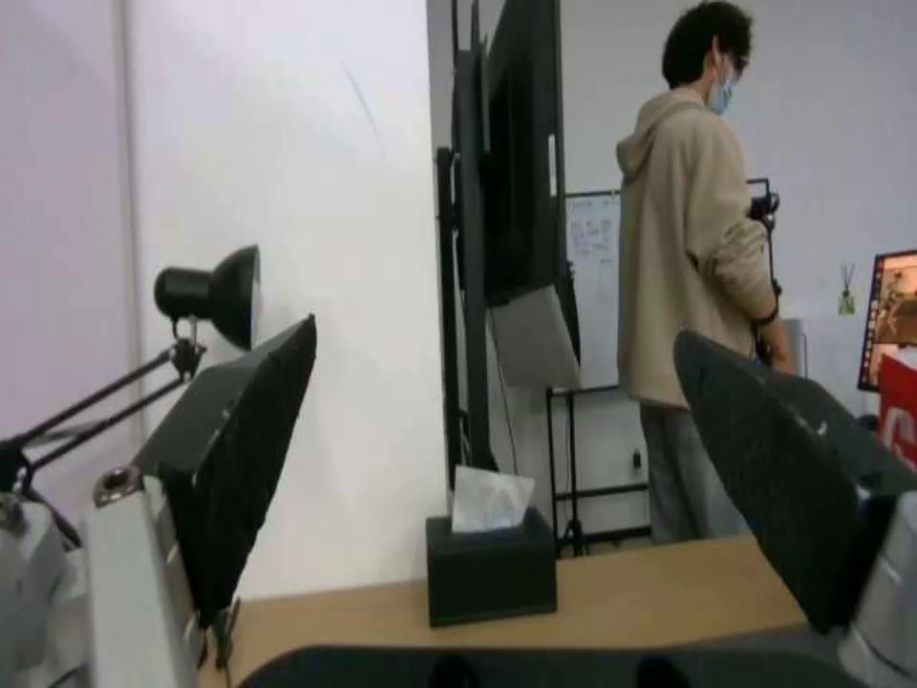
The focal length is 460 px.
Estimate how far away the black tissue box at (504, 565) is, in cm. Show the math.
Physical size: about 19.5 cm
Opposite edges: (428, 573), (554, 560)
Apparent size = sqrt((554 - 428)^2 + (573 - 560)^2) = 127 px
Depth = focal length * physical size / apparent size = 460 * 19.5 / 127 = 70.6 cm
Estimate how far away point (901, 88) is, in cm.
334.1
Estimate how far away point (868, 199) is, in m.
3.316
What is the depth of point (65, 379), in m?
0.770
